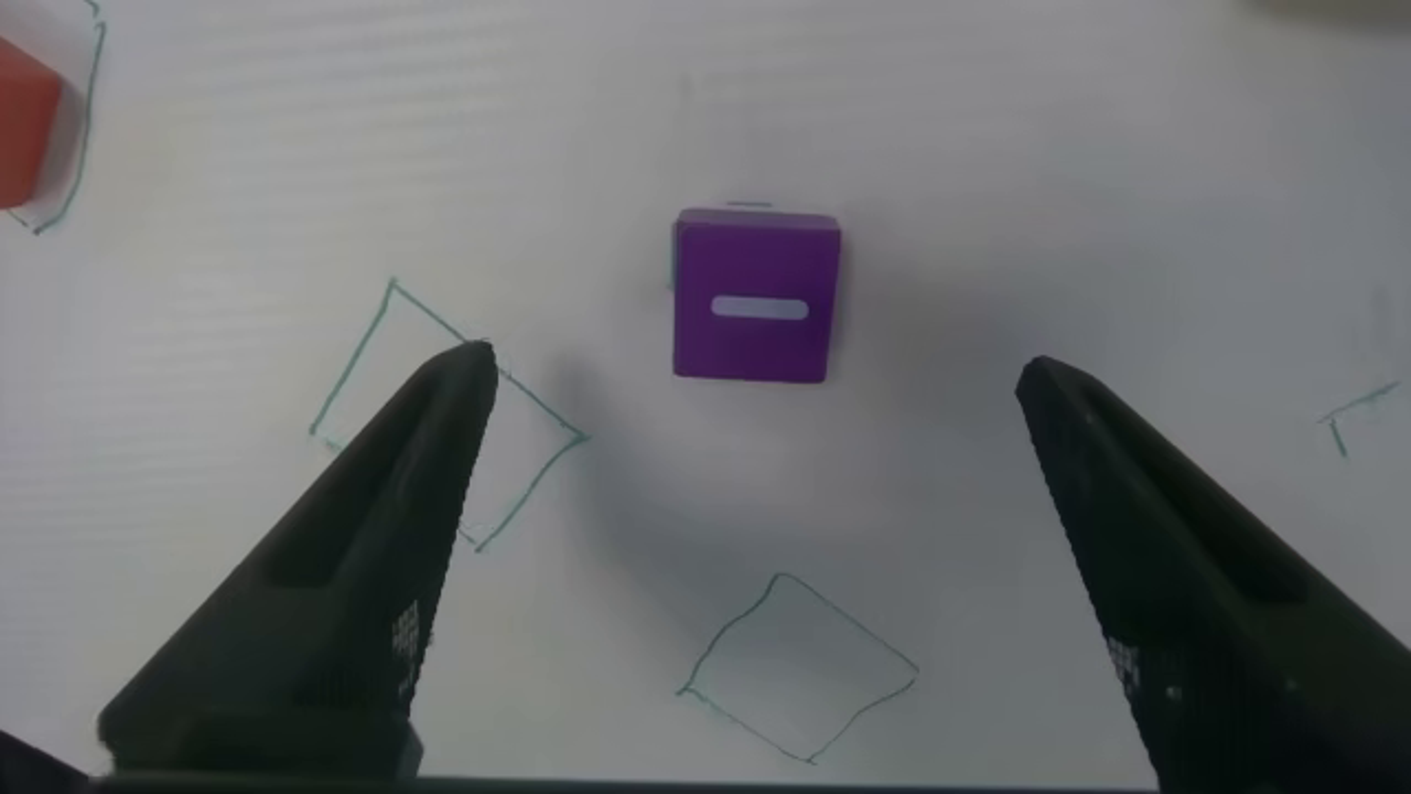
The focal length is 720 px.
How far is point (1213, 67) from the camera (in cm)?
12.6
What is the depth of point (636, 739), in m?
0.203
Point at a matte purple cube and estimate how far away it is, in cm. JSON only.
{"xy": [757, 325], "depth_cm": 13.3}
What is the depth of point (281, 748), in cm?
6.0
